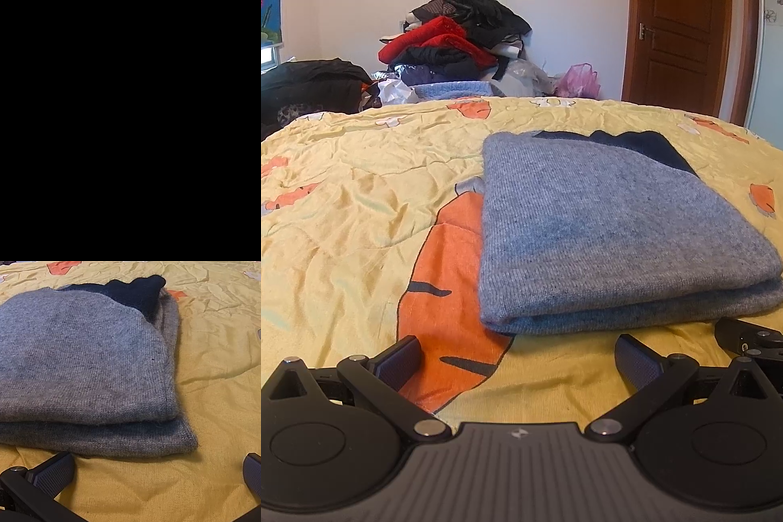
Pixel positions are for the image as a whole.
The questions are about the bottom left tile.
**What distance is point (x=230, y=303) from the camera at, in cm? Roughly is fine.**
35 cm.

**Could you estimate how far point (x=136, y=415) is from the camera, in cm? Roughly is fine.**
14 cm.

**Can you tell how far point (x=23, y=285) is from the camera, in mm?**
480 mm.

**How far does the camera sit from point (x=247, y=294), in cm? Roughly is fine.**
38 cm.

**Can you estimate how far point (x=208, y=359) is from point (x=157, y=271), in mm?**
344 mm.

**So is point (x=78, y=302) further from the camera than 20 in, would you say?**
No.

